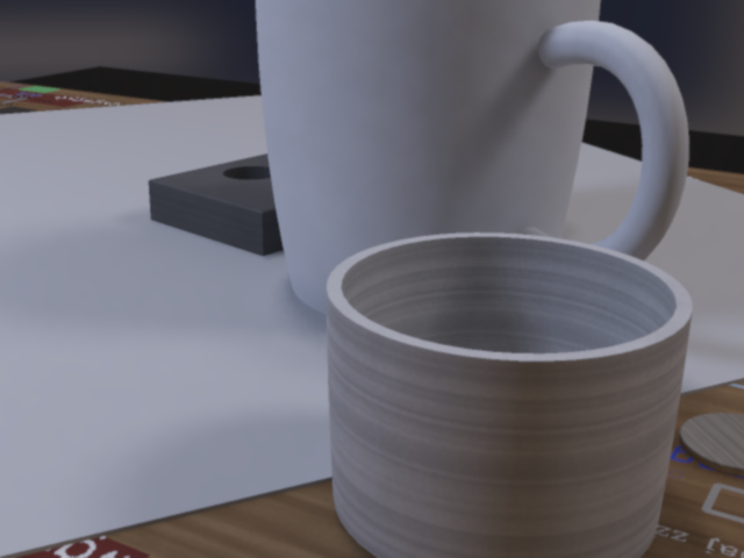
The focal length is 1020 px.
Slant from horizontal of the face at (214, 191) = 1°
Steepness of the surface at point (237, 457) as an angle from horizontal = 0°
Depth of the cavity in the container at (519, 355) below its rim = 0.040 m
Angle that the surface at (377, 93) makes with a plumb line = 3°
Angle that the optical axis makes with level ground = 20°
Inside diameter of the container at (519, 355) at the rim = 0.059 m
